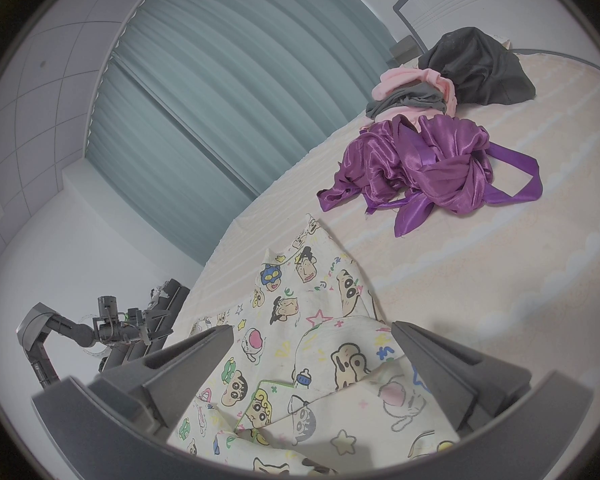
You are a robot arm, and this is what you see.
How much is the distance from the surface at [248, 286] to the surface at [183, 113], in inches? 68.0 in.
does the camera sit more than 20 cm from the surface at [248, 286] Yes.
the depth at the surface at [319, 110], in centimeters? 113.8 cm.
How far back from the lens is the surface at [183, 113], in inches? 46.3 in.
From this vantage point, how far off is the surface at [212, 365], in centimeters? 6.9 cm.
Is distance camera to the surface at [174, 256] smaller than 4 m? Yes.
